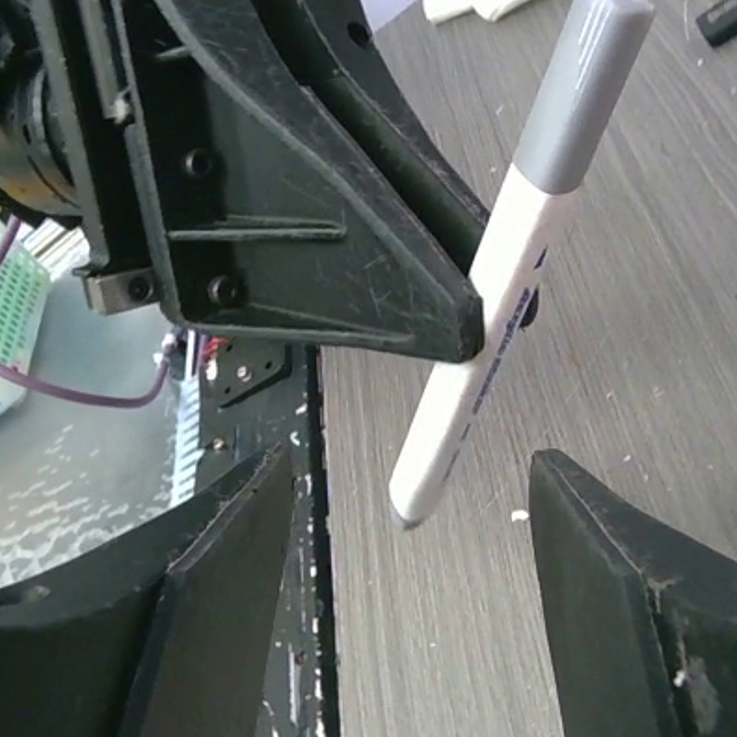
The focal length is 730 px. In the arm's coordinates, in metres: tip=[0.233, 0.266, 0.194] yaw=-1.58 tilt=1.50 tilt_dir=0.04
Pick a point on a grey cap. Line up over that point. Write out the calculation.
Grey cap: at (605, 30)
Spot straight below the gripper: (438, 481)
Error right in the image ≈ 0.065 m
Error up in the image ≈ 0.031 m
Image right, in the arm's axes = (cos(yaw), sin(yaw)) = (cos(-1.58), sin(-1.58)) = (-0.009, -1.000)
Image up, in the arm's axes = (-sin(yaw), cos(yaw)) = (1.000, -0.009)
Move = error right · image right + error up · image up = 0.065 · (-0.009, -1.000) + 0.031 · (1.000, -0.009) = (0.030, -0.065) m
New position = tip + move = (0.233, 0.266) + (0.030, -0.065) = (0.263, 0.201) m
Distance to move = √(0.030² + (-0.065)²) = 0.072 m
Lined up already (within 0.02 m)? 0.072 ≥ 0.02, so no
